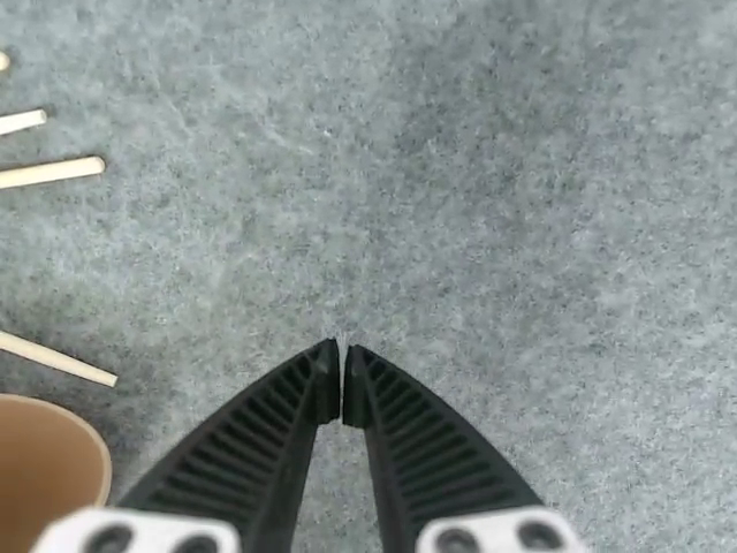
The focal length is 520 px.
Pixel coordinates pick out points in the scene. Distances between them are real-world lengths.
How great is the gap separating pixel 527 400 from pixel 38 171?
0.20 meters

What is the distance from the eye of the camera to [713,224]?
0.19m

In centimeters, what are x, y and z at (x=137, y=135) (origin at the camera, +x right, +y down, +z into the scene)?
(-8.4, -5.0, 18.2)

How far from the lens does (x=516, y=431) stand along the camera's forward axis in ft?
0.66

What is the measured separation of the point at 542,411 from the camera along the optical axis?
0.20 meters

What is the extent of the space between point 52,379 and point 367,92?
160mm

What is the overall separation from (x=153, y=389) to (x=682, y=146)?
21.3cm

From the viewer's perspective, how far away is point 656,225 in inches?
7.40

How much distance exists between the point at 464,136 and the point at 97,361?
0.16 meters

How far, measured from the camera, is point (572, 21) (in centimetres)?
17.6

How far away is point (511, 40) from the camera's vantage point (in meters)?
0.18

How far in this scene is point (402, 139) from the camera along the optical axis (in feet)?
0.60

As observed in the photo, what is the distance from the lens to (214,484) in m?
0.09

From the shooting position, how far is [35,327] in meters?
0.20

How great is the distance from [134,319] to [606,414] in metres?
0.18

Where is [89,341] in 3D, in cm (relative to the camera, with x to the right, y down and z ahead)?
(-10.9, 2.4, 19.6)

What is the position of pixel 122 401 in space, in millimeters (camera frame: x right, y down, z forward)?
(-98, 48, 200)

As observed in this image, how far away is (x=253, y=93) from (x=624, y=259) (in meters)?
0.14
